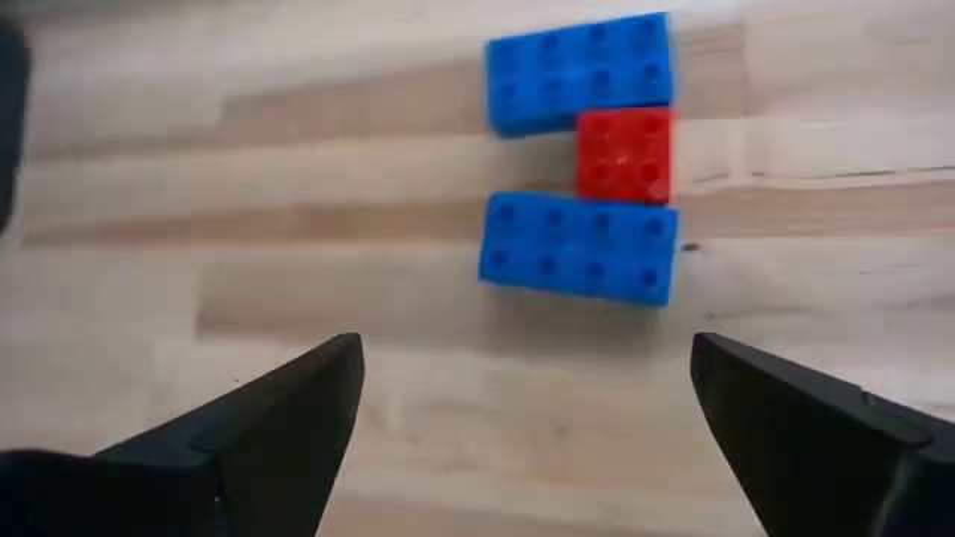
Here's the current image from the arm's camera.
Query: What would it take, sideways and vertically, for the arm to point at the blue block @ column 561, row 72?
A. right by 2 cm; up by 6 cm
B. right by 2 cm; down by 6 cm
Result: A
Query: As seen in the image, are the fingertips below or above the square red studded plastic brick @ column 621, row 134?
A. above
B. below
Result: B
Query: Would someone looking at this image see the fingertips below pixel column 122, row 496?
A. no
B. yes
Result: A
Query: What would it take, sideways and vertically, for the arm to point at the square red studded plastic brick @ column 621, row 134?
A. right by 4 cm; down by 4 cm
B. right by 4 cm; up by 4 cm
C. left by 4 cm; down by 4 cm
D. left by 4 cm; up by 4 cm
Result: B
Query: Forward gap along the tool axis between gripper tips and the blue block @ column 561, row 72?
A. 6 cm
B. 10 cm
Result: B
